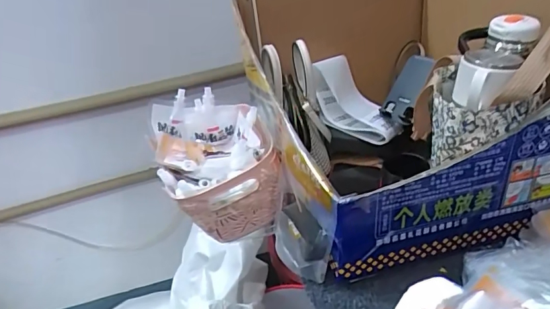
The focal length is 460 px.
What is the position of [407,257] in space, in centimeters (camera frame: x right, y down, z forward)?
(16.0, 12.4, 55.4)

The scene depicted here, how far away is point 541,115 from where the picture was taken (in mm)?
500

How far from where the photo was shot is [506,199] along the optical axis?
551 mm

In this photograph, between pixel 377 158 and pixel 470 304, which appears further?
pixel 377 158

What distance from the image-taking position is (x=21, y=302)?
1140 millimetres

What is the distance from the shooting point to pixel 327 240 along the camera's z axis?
0.530 m

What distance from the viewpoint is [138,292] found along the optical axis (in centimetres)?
121.1

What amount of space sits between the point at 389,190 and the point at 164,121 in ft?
1.415

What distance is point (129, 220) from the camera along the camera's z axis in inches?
43.89

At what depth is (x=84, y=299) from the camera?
3.884ft

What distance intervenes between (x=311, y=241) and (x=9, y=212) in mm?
821

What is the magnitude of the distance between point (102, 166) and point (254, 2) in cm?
52.5

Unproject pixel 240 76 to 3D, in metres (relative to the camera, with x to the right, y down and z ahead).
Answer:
(-0.075, -0.173, 1.007)

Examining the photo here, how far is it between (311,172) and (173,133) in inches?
13.36

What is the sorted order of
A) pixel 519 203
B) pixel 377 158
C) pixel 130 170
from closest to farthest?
pixel 519 203, pixel 377 158, pixel 130 170

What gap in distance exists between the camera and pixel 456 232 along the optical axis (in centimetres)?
55.7

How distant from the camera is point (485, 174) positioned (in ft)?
1.714

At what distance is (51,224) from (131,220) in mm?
181

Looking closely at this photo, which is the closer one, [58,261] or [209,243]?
[209,243]

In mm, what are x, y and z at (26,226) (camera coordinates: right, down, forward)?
(-579, 168, 1063)

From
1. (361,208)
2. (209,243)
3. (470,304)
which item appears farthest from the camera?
(209,243)

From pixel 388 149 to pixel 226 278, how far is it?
0.420m

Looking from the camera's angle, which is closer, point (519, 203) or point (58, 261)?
point (519, 203)
